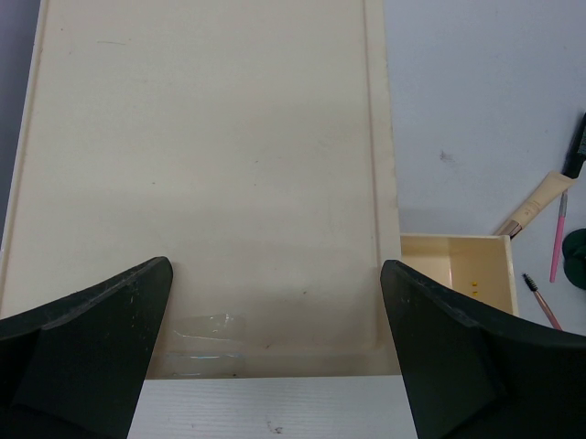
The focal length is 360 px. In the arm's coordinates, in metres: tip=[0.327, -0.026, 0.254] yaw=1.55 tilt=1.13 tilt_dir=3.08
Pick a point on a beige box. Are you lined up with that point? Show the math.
Beige box: pixel (202, 137)
Going straight down, the gripper lands at: (276, 266)
Offset right in the picture ~ -0.034 m
Offset up in the picture ~ 0.057 m
Picture right, in the arm's axes = (cos(yaw), sin(yaw)) = (cos(1.55), sin(1.55)) = (0.021, 1.000)
Picture up, in the arm's axes = (-sin(yaw), cos(yaw)) = (-1.000, 0.021)
Move = offset right * picture right + offset up * picture up = -0.034 * (0.021, 1.000) + 0.057 * (-1.000, 0.021) = (-0.058, -0.033) m
Target = tip + move = (0.327, -0.026) + (-0.058, -0.033) = (0.269, -0.059) m
Length of the move = sqrt((-0.058)**2 + (-0.033)**2) = 0.067 m
Lined up (within 0.02 m)? 0.067 >= 0.02, so no
